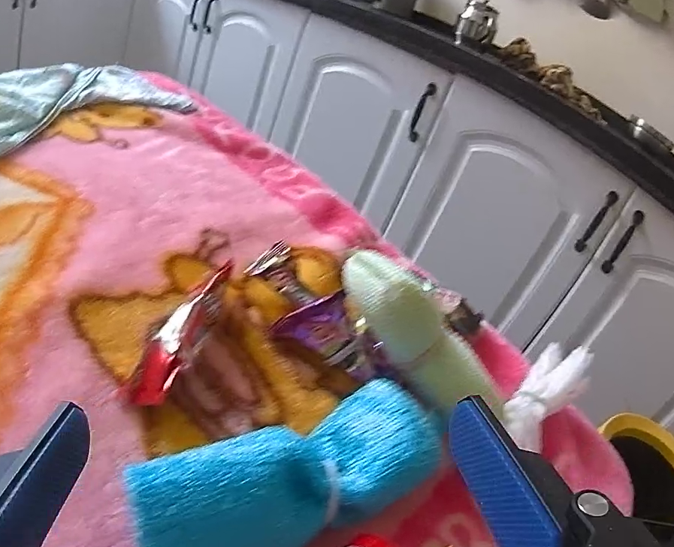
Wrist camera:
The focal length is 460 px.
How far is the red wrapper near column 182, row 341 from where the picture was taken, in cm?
23.2

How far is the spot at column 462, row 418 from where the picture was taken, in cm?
11.1

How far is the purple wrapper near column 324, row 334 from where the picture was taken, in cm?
28.1

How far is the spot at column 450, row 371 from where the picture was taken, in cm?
23.9

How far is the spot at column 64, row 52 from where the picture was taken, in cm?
128.2

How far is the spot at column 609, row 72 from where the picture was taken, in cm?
106.0

